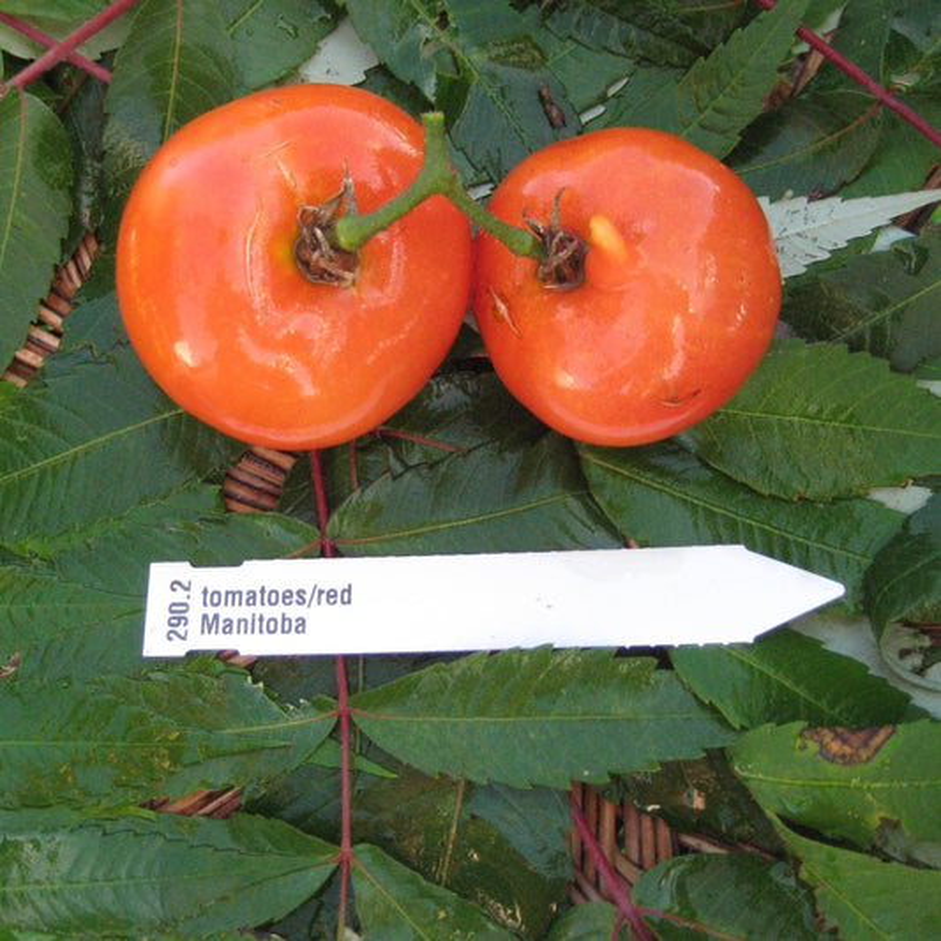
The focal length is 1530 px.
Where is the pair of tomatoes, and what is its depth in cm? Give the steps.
Position in the image: (414, 281)
Edge pixels: (117, 260), (779, 297)
Apparent size = √((779 - 117)² + (297 - 260)²) = 663 px
Physical size ≈ 11.6 cm
Distance = focal length · physical size / apparent size = 1530 · 11.6 / 663 = 26.8 cm
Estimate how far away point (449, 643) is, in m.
0.315
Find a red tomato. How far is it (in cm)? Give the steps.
Position in the image: (255, 279)
Edge pixels: (265, 92), (311, 445)
Apparent size = √((311 - 265)² + (445 - 92)²) = 356 px
Physical size ≈ 6.2 cm
Distance = focal length · physical size / apparent size = 1530 · 6.2 / 356 = 26.6 cm
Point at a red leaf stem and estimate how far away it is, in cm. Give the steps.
Position in the image: (343, 703)
Edge pixels: (315, 449), (339, 936)
Apparent size = √((339 - 315)² + (936 - 449)²) = 488 px
Physical size ≈ 10.2 cm
Distance = focal length · physical size / apparent size = 1530 · 10.2 / 488 = 32.0 cm
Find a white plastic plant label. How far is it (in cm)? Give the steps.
Position in the image: (477, 599)
Edge pixels: (149, 609), (843, 588)
Apparent size = √((843 - 149)² + (609 - 588)²) = 694 px
Physical size ≈ 14.3 cm
Distance = focal length · physical size / apparent size = 1530 · 14.3 / 694 = 31.5 cm
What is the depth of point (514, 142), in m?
0.317
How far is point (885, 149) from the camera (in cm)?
33.2
